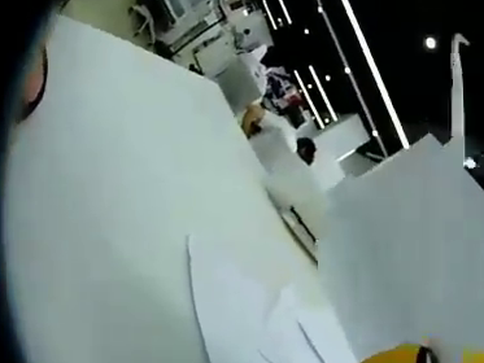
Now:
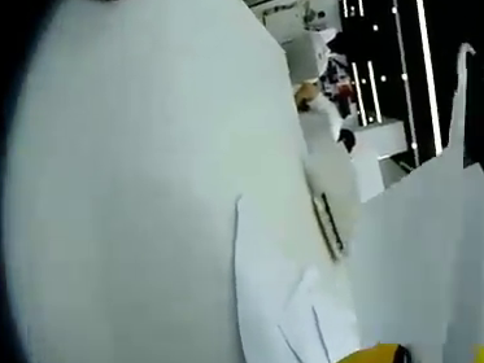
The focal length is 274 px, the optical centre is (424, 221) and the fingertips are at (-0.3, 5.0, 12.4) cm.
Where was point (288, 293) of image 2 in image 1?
[264, 316]
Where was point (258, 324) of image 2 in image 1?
[233, 354]
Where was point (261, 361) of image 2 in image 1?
out of view
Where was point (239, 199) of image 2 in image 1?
[188, 240]
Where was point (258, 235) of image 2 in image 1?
[219, 269]
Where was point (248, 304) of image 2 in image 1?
[217, 337]
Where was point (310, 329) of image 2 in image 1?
[299, 345]
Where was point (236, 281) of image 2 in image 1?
[200, 319]
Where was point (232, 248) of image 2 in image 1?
[190, 290]
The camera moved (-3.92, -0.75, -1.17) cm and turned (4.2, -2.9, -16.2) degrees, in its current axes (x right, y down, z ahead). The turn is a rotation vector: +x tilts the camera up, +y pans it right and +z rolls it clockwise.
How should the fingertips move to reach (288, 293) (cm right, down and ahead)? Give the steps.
In image 1: (264, 316)
Lens distortion: too large to triangulate
Estimated depth ≈ 26.9 cm
Right of the camera ≈ -15.0 cm
Down from the camera ≈ 8.0 cm
From the fingertips = (right, down, depth) - fingertips = (-15.0, 8.0, 26.9) - (-0.3, 5.0, 12.4) = (-14.7, 3.0, 14.5) cm
Would the fingertips close on that exact spot? no
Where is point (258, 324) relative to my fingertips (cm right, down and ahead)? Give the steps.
In image 1: (233, 354)
Lens distortion: too large to triangulate
Estimated depth ≈ 16.6 cm
Right of the camera ≈ -12.3 cm
Down from the camera ≈ 7.7 cm
From the fingertips = (right, down, depth) - fingertips = (-12.3, 7.7, 16.6) - (-0.3, 5.0, 12.4) = (-12.0, 2.7, 4.2) cm
Would the fingertips close on that exact spot? no
